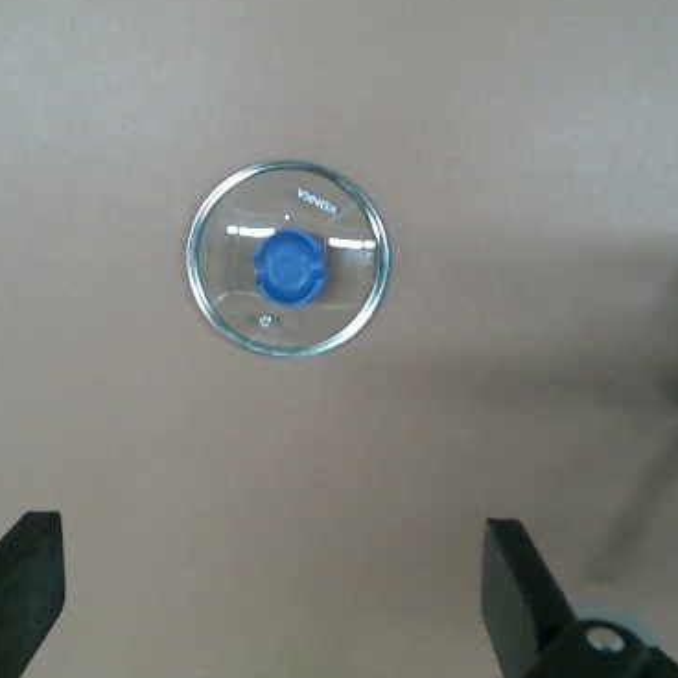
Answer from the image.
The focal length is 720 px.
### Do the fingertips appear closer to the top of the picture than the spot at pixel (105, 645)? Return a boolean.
true

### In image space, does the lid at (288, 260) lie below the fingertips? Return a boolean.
false

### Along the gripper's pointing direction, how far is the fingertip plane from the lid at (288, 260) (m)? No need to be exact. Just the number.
0.41

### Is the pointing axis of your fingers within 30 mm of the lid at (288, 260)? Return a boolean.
false

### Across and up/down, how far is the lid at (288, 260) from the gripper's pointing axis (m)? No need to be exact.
left 0.01 / up 0.05

